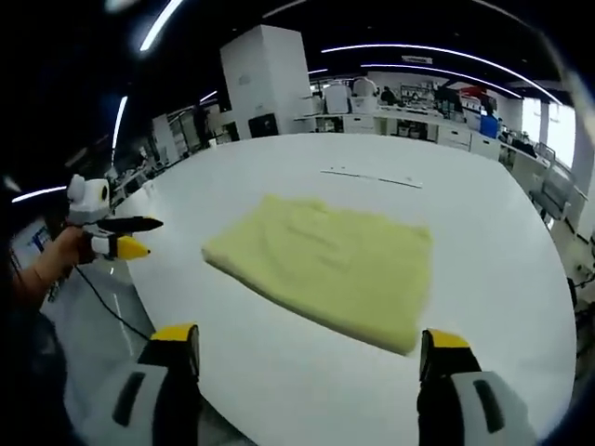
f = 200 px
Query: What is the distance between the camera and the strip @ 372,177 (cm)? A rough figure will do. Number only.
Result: 49
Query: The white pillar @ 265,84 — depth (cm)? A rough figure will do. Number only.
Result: 210
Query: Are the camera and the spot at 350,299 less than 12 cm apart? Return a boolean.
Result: False
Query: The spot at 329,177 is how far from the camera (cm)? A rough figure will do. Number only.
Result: 52
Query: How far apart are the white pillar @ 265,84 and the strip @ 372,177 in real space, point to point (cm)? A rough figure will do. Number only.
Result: 272
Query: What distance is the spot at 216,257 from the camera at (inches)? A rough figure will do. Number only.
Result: 13
